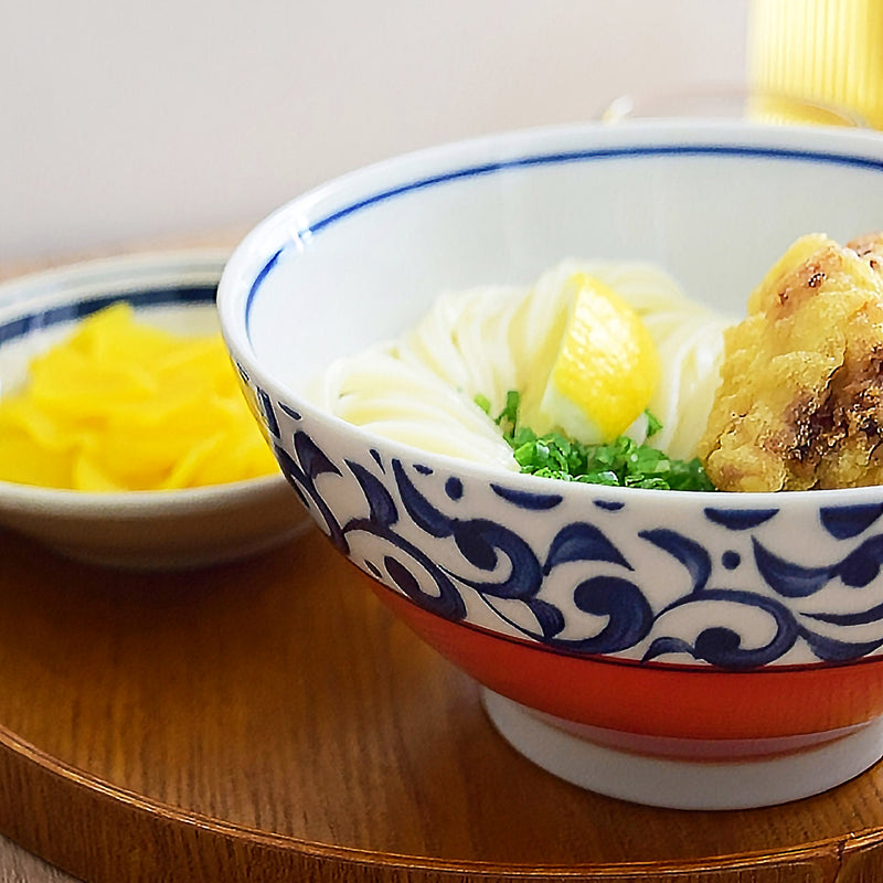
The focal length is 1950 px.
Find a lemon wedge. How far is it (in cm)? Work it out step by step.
Pixel: (592, 368)
Edges: (574, 436), (612, 290)
Size in the image = sqrt((612 - 574)**2 + (436 - 290)**2) = 151 px
Physical size ~ 3.1 cm
Depth = focal length * physical size / size in the image = 1950 * 3.1 / 151 = 40.0 cm
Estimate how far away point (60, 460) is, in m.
0.444
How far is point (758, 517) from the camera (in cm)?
29.4
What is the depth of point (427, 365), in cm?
42.6
